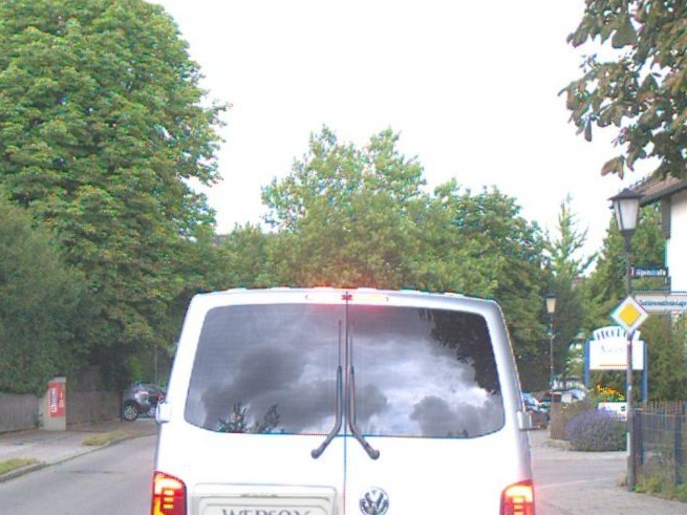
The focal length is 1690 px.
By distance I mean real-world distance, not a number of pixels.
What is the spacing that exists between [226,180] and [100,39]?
6.31 meters

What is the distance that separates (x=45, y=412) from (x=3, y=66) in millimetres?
11303

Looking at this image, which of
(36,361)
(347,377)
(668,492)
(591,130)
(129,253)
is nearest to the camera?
(347,377)

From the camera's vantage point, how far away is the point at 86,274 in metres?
53.1

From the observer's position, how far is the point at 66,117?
176 ft

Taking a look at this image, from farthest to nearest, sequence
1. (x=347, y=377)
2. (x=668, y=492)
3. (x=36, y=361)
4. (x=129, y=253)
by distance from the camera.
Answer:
(x=129, y=253), (x=36, y=361), (x=668, y=492), (x=347, y=377)

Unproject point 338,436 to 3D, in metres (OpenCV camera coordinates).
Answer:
(-0.02, 0.76, 7.52)

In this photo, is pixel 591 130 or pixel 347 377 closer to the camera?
pixel 347 377

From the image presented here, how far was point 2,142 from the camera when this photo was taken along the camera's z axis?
5340cm

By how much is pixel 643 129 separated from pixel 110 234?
43442 mm

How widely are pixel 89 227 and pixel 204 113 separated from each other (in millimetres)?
8898

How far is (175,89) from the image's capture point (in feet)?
193

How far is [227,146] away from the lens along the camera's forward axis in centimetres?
5859

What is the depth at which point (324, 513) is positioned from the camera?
750 centimetres

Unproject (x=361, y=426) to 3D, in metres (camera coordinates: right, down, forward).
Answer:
(0.08, 0.72, 7.52)

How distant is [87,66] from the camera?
54.9 m

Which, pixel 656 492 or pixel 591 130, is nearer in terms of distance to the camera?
pixel 591 130

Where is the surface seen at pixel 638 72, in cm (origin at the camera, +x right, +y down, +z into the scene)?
(189, -112, 1101)

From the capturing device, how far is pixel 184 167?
59.2m

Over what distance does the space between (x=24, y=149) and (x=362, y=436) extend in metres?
46.5

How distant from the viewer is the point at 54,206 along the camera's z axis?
52.2m

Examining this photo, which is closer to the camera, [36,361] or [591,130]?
[591,130]

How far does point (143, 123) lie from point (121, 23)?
4.04 meters
